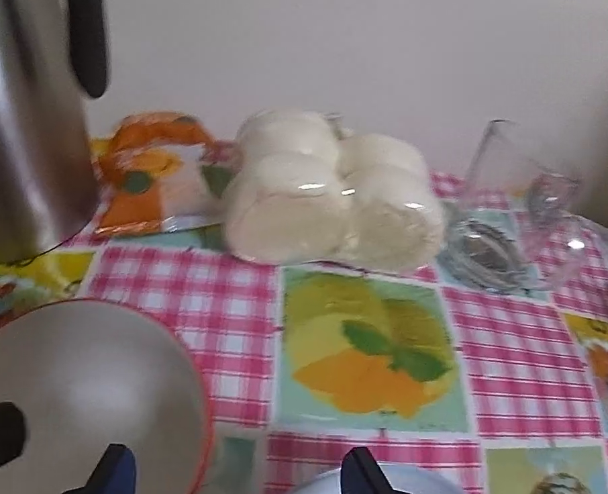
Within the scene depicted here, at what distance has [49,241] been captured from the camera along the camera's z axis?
26.2 cm

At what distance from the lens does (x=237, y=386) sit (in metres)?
0.207

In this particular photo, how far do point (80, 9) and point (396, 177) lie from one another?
8.30 inches

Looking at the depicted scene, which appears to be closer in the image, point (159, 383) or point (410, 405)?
point (159, 383)

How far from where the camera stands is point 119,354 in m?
0.166

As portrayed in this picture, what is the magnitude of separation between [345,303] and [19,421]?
0.670 feet

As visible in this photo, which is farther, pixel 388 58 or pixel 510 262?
pixel 388 58

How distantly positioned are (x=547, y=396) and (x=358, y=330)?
146mm

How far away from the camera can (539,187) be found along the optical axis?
24.6 centimetres

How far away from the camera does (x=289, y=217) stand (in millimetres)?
250

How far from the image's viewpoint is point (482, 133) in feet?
1.437

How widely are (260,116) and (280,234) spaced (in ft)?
0.361

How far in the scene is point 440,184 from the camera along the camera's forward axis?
42.5cm

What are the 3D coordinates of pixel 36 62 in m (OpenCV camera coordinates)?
(-0.153, -0.126, 0.199)

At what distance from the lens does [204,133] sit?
0.346m

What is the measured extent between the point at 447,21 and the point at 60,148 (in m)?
0.371

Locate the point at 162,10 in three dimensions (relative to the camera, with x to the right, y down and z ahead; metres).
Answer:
(-0.121, -0.239, 0.340)

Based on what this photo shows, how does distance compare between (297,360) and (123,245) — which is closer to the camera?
(297,360)

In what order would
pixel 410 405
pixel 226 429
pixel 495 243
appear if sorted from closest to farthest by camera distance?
pixel 226 429, pixel 410 405, pixel 495 243

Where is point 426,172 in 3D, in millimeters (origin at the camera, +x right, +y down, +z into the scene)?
(90, -57, 293)

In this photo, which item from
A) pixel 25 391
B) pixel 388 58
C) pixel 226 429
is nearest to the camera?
pixel 25 391

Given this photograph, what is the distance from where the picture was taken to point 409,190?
0.258 m

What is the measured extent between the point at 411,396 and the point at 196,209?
18.6 centimetres
